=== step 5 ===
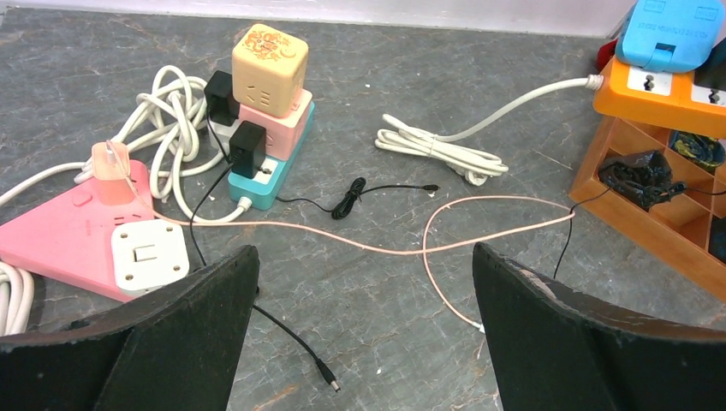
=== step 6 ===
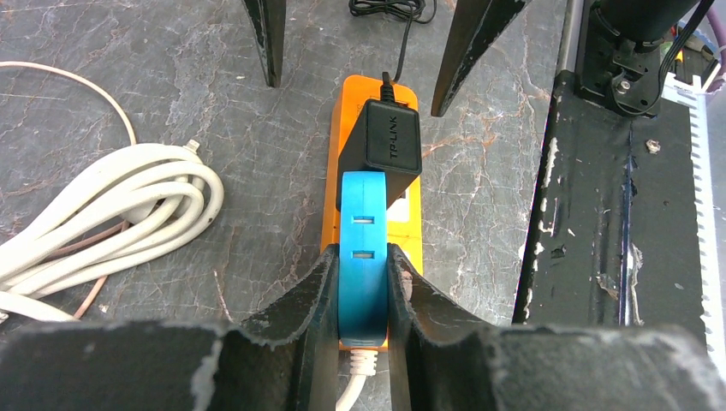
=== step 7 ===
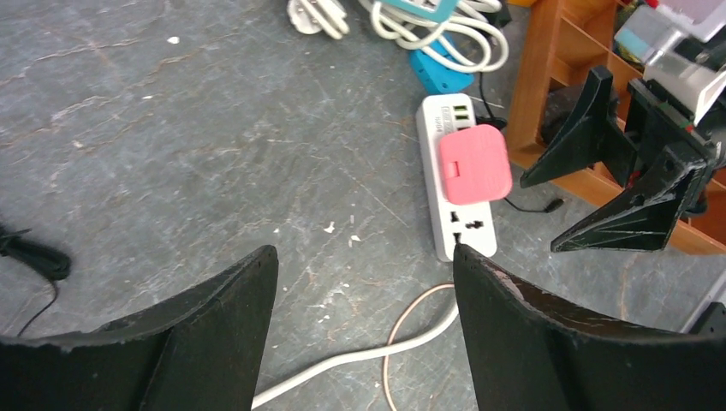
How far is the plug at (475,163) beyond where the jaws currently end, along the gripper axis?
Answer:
14.9 cm
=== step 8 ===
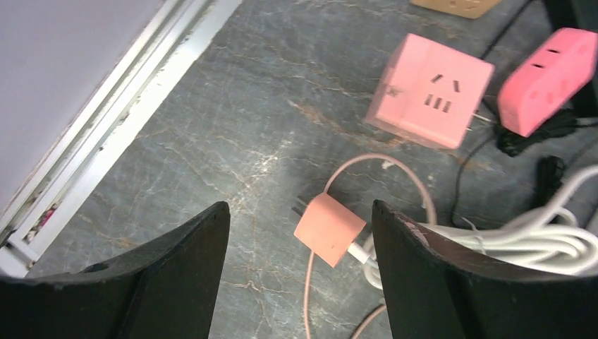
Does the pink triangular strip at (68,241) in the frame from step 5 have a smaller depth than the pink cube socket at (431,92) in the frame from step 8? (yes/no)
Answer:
no
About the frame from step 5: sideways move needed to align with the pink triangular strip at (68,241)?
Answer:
25.6 cm to the left
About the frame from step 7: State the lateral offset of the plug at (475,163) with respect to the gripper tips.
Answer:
9.4 cm to the right
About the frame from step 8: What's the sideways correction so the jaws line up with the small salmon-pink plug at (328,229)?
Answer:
2.1 cm to the right
